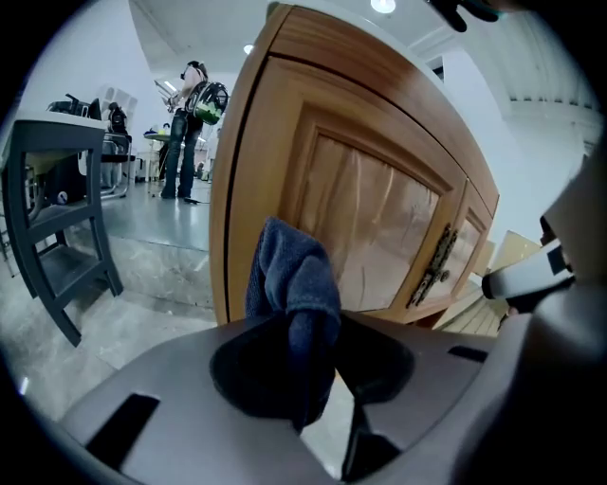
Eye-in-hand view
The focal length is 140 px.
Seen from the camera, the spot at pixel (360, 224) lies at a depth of 12.7 centimetres.
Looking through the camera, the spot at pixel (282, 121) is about 7.6 centimetres away.
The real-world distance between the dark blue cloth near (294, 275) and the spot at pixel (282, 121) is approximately 9.8 centimetres.
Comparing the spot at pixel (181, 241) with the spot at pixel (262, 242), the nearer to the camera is the spot at pixel (262, 242).
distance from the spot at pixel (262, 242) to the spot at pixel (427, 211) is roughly 18.6 centimetres
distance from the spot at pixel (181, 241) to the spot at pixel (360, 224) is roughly 68.3 centimetres
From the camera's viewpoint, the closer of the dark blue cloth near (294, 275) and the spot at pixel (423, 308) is the dark blue cloth near (294, 275).
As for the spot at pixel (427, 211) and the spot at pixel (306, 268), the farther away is the spot at pixel (427, 211).
